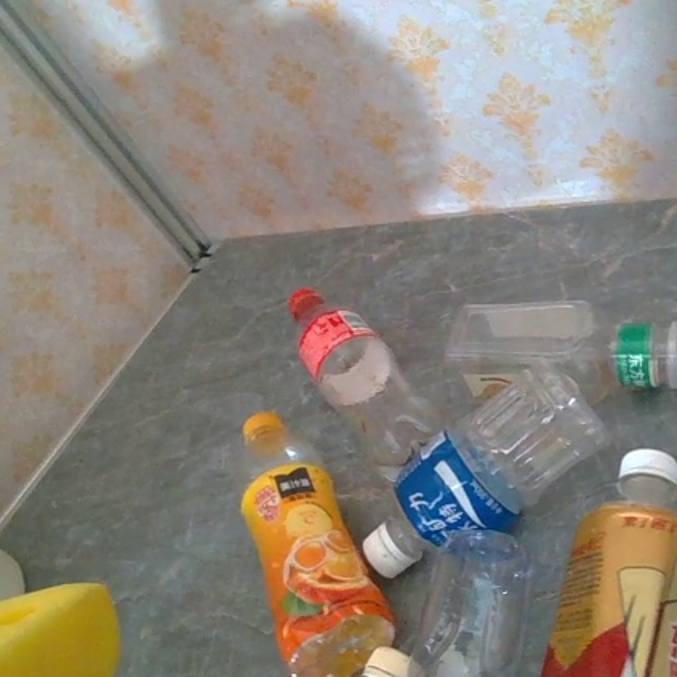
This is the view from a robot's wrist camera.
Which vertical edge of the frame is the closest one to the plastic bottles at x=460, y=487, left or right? right
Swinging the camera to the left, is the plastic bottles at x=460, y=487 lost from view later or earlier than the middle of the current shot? earlier
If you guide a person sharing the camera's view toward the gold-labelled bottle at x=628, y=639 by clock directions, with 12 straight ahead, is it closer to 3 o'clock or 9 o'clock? 3 o'clock
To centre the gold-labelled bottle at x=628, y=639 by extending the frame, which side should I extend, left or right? right
